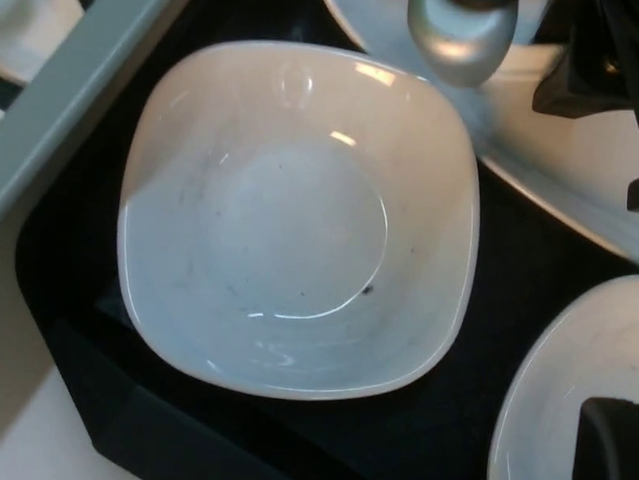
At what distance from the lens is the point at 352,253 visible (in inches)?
10.85

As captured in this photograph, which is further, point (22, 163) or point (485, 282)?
point (485, 282)

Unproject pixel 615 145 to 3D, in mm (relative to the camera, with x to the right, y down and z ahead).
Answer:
(122, -39, 290)

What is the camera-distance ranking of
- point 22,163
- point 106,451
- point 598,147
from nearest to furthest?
point 22,163 < point 106,451 < point 598,147

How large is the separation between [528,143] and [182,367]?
161 millimetres

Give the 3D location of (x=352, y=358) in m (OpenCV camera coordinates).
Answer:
(0.012, 0.043, 0.256)

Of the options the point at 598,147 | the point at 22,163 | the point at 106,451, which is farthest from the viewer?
the point at 598,147

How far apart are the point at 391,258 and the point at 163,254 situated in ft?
0.278

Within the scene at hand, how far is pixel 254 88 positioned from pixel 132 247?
73 millimetres

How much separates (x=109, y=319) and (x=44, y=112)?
0.320ft

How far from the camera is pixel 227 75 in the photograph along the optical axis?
0.262m

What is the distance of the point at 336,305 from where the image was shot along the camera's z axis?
0.272 metres

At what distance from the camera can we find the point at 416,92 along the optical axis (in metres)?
0.265

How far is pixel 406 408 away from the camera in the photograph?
0.271 m

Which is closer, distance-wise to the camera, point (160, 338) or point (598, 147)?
point (160, 338)

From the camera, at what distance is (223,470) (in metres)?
0.243

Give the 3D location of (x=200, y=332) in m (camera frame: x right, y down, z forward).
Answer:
(-0.041, 0.032, 0.252)

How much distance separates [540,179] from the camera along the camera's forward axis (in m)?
0.285

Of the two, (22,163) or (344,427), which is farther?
(344,427)

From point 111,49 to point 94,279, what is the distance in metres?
0.101

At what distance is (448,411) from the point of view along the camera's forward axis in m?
0.271

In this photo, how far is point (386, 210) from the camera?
27.8 cm

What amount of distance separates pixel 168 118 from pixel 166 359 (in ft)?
0.277
